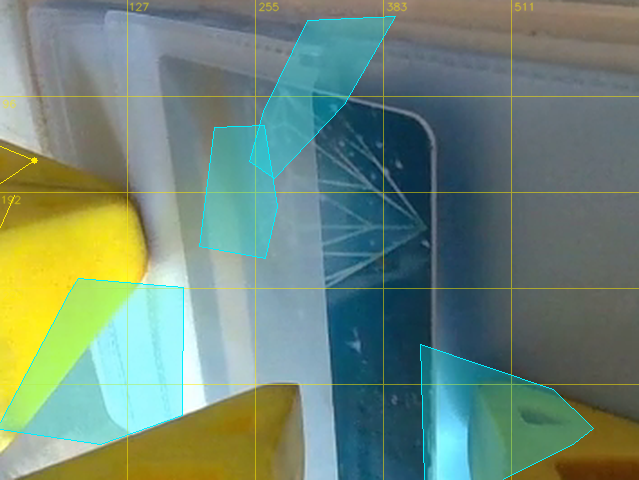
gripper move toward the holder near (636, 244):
right: 2.6 centimeters, up: 3.1 centimeters, back: 0.4 centimeters
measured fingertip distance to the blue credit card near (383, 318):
1.3 centimeters
